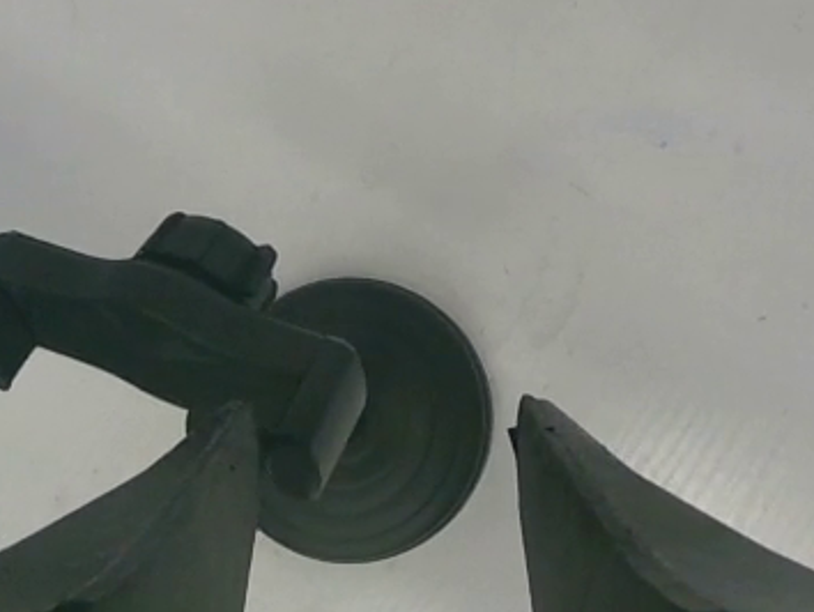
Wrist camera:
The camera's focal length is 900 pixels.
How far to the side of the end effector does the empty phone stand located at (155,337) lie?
left 4 centimetres
